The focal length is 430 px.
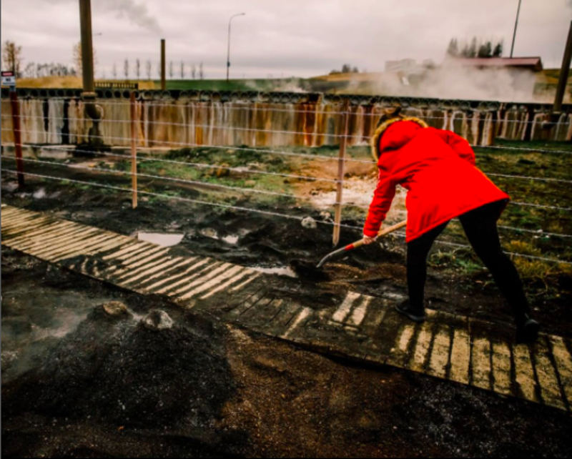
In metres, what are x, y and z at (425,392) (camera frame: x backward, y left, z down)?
(-2.63, -0.85, 0.99)

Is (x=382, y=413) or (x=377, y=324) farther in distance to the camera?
(x=377, y=324)

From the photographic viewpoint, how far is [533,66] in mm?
33781

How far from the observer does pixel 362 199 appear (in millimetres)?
7430

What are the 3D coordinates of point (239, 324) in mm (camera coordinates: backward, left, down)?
(-3324, 361, 729)

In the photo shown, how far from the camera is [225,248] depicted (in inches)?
199

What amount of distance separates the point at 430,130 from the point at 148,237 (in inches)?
147

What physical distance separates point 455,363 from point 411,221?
3.29 feet

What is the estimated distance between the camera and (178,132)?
364 inches

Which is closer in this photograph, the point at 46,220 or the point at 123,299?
the point at 123,299

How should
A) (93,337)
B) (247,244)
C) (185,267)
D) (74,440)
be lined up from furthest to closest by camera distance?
(247,244) > (185,267) > (93,337) > (74,440)

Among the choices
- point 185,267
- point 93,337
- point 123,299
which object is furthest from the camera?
point 185,267

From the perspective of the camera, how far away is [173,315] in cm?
334

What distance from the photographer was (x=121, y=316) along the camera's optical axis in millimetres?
3256

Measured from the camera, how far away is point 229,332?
3.20 meters

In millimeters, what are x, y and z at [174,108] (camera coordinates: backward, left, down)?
(-8953, 2305, -2513)

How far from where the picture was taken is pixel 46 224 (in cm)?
550

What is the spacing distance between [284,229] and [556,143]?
8.90 metres

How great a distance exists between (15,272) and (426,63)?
1599 inches

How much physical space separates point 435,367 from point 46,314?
287 centimetres

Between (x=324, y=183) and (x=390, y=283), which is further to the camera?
(x=324, y=183)

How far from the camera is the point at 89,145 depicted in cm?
1025

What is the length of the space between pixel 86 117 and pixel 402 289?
842 cm
